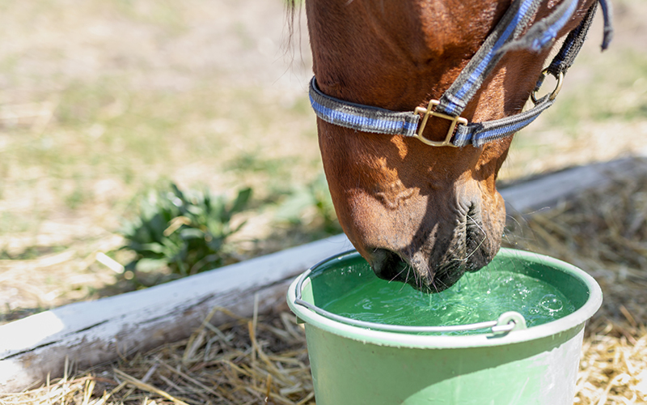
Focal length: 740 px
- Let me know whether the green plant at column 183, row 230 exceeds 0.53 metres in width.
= Nope.
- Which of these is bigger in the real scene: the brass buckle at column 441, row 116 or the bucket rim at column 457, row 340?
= bucket rim
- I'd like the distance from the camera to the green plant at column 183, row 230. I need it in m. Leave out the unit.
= 1.305
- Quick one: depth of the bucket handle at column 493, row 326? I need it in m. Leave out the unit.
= 0.732
